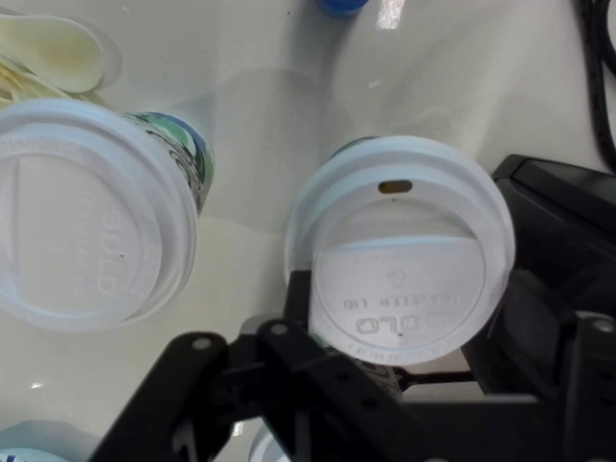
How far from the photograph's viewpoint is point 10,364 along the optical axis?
344mm

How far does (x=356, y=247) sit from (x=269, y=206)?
0.136m

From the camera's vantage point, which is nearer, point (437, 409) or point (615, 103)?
point (437, 409)

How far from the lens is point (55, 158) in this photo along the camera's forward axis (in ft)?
0.525

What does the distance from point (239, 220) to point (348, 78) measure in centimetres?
10.9

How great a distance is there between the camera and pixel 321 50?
262 millimetres

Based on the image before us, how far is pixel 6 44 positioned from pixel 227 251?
0.540 feet

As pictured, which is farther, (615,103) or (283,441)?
(615,103)

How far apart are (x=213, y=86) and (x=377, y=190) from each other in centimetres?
15.3

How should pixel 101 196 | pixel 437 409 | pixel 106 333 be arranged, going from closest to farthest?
pixel 437 409
pixel 101 196
pixel 106 333

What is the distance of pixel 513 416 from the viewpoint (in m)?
0.091

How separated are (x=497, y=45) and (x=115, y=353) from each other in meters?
0.317

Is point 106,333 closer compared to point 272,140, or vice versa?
point 272,140

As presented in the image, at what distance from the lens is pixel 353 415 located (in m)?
0.083

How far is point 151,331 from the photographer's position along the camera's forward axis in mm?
331

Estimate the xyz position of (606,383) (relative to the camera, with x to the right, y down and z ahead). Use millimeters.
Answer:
(58, 30, 90)

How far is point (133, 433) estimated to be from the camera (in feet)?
0.283

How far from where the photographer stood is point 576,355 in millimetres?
102

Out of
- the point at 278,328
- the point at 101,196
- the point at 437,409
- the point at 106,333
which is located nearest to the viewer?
the point at 437,409

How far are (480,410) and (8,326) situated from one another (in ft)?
1.119

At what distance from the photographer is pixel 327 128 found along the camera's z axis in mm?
278

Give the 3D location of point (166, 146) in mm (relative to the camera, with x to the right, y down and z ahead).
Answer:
(-60, -36, 201)

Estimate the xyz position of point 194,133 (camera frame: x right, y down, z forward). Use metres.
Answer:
(-0.063, -0.054, 0.264)
